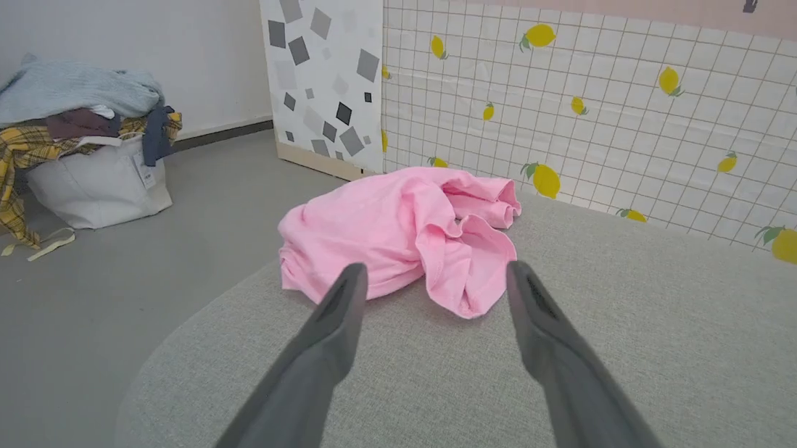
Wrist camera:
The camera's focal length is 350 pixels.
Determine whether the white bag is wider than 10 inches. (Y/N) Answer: N
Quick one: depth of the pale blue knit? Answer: 34.0 inches
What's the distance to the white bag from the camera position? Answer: 38.3 inches
